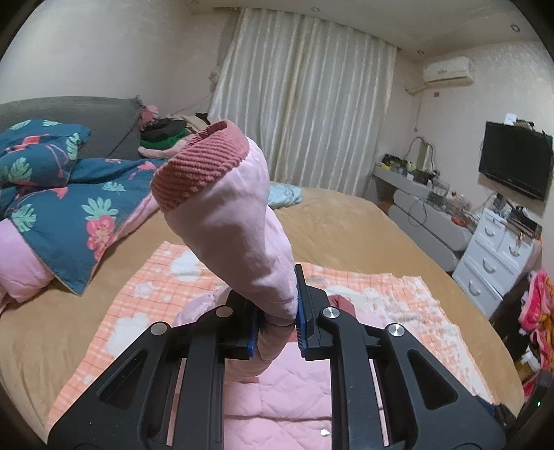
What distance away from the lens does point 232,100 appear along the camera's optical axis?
2.288m

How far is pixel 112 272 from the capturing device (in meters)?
0.480

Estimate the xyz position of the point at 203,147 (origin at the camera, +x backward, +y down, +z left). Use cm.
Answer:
(-5.3, -2.0, 1.9)

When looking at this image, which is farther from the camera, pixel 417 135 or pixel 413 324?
pixel 417 135

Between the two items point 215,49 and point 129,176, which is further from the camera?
point 215,49

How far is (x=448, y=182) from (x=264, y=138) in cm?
223.8

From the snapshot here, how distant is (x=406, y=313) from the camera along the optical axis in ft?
1.685

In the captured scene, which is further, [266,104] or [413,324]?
[266,104]

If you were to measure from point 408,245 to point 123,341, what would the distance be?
49.51 inches

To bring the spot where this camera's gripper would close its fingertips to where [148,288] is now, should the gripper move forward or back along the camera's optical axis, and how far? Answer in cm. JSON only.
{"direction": "forward", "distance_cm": 34.2}

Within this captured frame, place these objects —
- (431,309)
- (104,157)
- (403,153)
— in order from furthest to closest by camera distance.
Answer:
1. (403,153)
2. (104,157)
3. (431,309)

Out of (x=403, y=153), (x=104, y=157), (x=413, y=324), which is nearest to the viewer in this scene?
(x=413, y=324)

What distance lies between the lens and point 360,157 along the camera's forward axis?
8.629 ft

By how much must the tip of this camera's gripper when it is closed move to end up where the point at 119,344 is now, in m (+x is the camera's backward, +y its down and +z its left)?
(-0.170, 0.225, 0.329)

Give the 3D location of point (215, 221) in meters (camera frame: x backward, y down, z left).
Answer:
(-0.053, 0.000, 0.016)

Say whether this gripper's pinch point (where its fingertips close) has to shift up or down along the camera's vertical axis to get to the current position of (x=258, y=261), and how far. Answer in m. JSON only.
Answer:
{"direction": "up", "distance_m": 0.023}

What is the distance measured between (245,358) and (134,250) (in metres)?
0.708

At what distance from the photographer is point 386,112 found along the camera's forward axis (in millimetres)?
2406

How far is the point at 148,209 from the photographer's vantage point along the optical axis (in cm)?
76.1

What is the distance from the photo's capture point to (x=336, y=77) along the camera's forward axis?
218.6 centimetres

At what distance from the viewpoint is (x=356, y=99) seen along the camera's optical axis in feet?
7.541

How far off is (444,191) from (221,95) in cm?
276.3

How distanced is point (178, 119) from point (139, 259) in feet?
5.838

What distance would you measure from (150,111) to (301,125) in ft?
5.743

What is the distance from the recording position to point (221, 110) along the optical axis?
7.532 ft

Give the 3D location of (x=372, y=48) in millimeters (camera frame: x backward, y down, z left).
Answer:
(-1949, -2317, -1286)

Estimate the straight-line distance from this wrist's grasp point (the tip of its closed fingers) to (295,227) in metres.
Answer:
0.847
